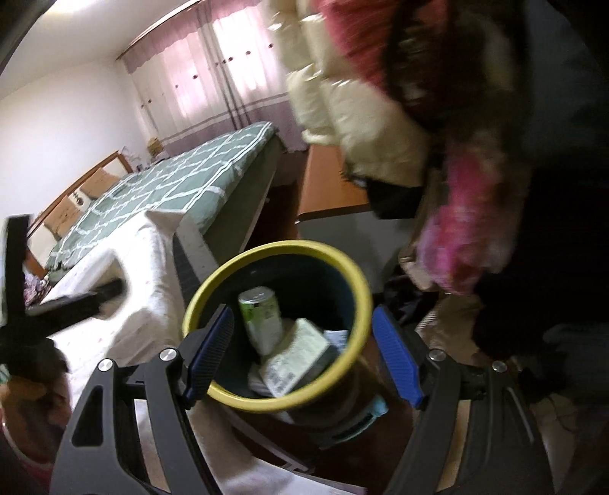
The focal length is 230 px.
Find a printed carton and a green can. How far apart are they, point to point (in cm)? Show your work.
Printed carton: pixel (297, 362), depth: about 31.3 cm
Green can: pixel (263, 320), depth: about 33.3 cm
Offset across the image: about 7.8 cm
Depth offset = 33.3 - 31.3 = 2.0 cm
Distance = sqrt(offset across the image^2 + depth offset^2) = sqrt(7.8^2 + 2.0^2) = 8.1 cm
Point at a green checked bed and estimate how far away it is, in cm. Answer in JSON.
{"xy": [183, 179], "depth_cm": 130.0}
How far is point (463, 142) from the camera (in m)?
0.138
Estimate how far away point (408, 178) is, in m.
0.235
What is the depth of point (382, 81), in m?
0.140
